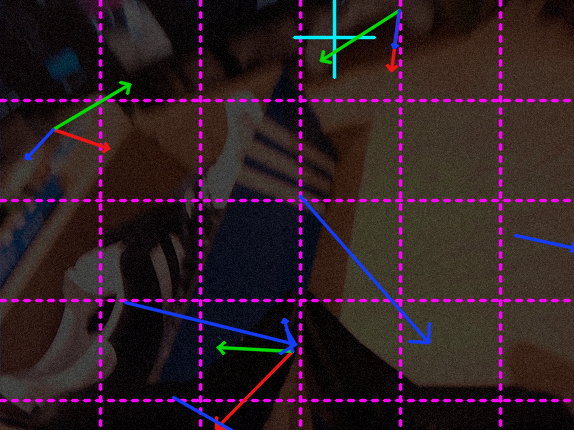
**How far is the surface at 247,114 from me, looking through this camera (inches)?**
13.7in.

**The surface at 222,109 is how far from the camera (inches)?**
15.2in.

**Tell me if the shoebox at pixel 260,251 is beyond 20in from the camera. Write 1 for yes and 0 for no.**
0

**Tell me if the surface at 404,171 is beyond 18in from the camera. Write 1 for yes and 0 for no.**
0

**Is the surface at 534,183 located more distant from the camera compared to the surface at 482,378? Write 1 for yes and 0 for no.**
1

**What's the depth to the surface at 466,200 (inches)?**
12.0in.

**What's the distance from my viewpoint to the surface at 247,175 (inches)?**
11.0in.

